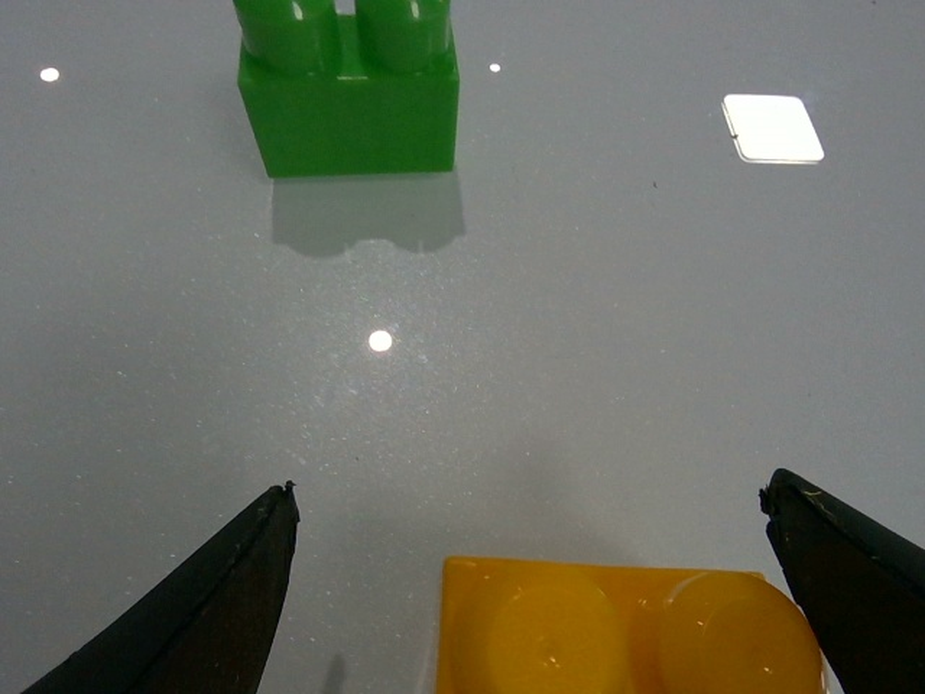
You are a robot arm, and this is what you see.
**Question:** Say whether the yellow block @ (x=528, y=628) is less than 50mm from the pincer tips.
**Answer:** Yes

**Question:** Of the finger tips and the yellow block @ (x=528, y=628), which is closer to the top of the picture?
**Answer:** The finger tips

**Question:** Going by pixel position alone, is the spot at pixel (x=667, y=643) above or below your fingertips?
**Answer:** Below

